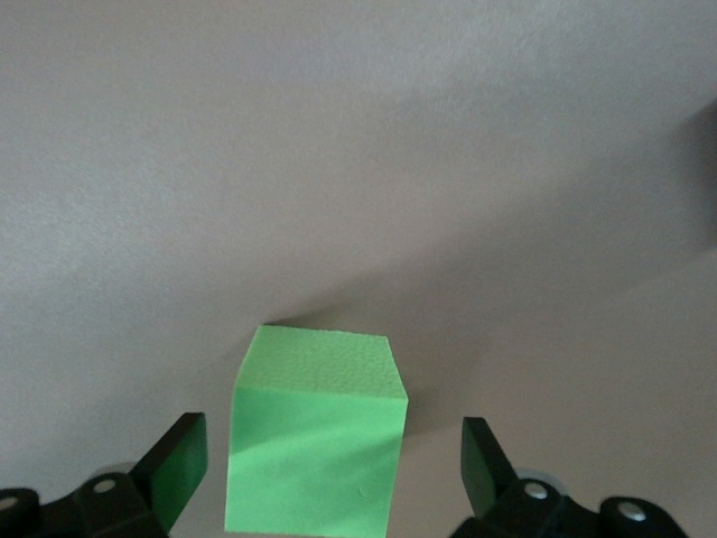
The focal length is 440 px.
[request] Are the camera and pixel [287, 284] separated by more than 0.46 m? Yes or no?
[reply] no
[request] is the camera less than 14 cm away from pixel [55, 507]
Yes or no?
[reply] yes
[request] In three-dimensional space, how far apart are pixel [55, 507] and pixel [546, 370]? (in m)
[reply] 0.196 m
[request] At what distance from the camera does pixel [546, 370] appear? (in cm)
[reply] 21.2 cm
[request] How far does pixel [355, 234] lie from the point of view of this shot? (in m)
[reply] 0.191 m
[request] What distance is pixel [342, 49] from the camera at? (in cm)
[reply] 17.3 cm
